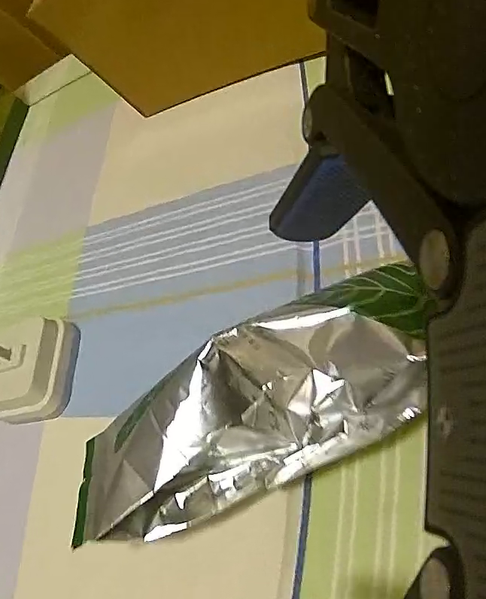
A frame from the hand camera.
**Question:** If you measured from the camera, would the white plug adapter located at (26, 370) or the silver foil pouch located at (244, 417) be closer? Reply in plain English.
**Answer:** From the camera's viewpoint, the closer of the white plug adapter located at (26, 370) and the silver foil pouch located at (244, 417) is the silver foil pouch.

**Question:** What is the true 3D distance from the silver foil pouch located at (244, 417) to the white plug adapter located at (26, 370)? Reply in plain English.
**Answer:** The white plug adapter located at (26, 370) lies at a distance from the silver foil pouch located at (244, 417) of about 0.16 meters.

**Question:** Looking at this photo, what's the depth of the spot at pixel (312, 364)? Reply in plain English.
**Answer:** The z-distance from the camera to the spot at pixel (312, 364) is 0.21 meters.

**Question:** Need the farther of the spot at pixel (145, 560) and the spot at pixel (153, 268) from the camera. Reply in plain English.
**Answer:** As for the spot at pixel (145, 560) and the spot at pixel (153, 268), the farther away is the spot at pixel (153, 268).

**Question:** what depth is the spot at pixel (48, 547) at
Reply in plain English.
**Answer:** The range from the camera to the spot at pixel (48, 547) is 0.28 meters.

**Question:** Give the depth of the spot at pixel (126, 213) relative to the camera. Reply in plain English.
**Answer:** The camera is separated from the spot at pixel (126, 213) by 0.38 meters.

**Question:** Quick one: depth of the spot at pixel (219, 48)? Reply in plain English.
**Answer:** The image puts the spot at pixel (219, 48) at a depth of 0.36 meters.

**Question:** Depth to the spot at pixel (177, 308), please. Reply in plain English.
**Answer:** Measured from the camera, the spot at pixel (177, 308) is 0.31 meters away.

